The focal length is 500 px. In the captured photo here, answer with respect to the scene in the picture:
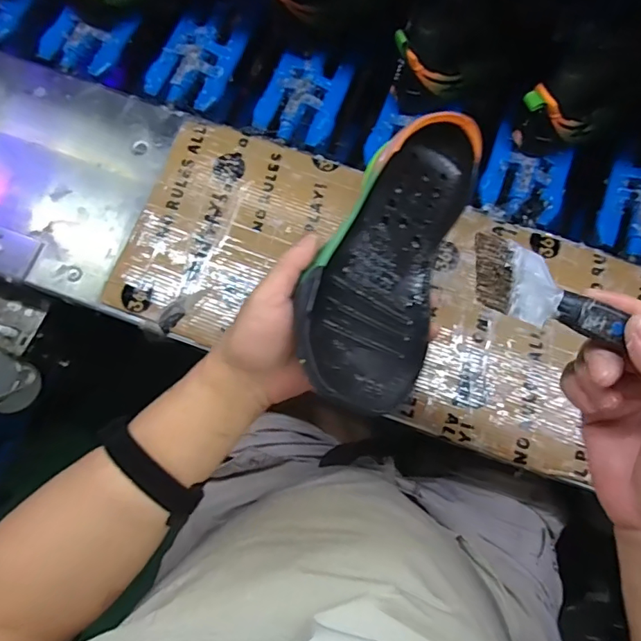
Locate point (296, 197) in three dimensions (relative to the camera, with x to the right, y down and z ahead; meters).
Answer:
(-0.024, -0.131, 0.540)

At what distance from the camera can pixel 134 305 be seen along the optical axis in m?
0.52

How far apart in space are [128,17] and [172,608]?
666mm

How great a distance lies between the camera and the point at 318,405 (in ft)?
1.98

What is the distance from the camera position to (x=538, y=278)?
0.830 ft

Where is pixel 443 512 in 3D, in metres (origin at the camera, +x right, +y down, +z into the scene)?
(0.127, 0.198, 0.506)

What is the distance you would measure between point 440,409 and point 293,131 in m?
0.37

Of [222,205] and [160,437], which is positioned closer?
[160,437]

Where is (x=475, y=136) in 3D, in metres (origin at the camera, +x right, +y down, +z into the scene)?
(0.123, -0.146, 0.389)

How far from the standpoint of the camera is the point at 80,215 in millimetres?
553

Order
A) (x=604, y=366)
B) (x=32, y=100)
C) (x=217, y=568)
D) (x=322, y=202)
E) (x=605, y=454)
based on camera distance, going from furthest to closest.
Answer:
(x=32, y=100) → (x=322, y=202) → (x=217, y=568) → (x=605, y=454) → (x=604, y=366)

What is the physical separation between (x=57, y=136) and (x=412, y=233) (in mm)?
427

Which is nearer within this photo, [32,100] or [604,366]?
[604,366]

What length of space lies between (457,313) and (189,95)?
41.8 cm

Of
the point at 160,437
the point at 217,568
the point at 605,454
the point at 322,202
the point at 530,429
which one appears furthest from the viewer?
the point at 322,202

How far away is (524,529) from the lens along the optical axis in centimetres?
53.1

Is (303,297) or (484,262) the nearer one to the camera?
(484,262)

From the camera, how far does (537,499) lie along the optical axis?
0.55 metres

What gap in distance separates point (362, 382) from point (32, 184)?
0.45m

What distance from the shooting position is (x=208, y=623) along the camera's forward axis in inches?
11.18

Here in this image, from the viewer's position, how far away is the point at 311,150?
59.8cm

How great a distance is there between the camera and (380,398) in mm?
333

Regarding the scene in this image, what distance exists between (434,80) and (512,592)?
1.736ft
